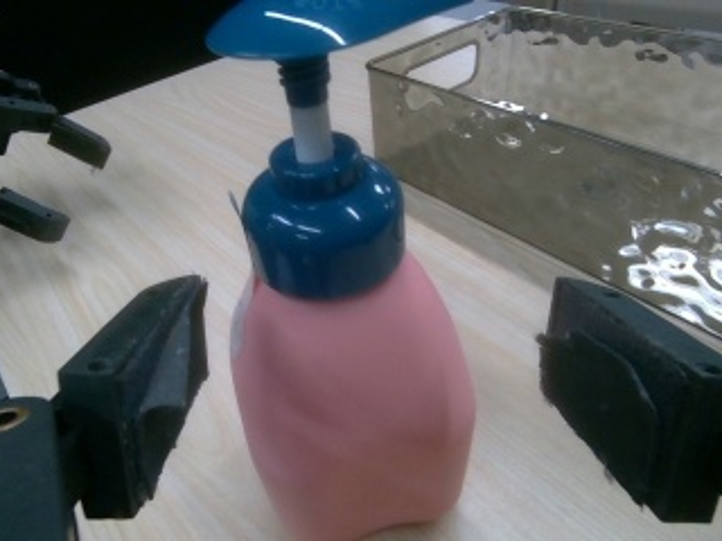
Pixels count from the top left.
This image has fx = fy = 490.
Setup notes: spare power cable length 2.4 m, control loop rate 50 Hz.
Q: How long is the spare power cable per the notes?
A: The spare power cable is 2.4 m long.
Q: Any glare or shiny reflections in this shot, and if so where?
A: Yes, mostly on the clear container.
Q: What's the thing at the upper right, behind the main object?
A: A see-through smoky bin
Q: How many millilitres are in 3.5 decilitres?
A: 3.5 decilitres is 350 millilitres.
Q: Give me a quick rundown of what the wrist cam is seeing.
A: A pink pump bottle with a blue top stands on a light wood-grain table between two dark gripper jaws. Behind it on the right is a see-through, smoky container with a rippled surface. Part of another dark gripper-like mechanism shows at the left edge.
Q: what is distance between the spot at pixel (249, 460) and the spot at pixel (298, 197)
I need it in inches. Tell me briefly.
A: Around 5.5in.
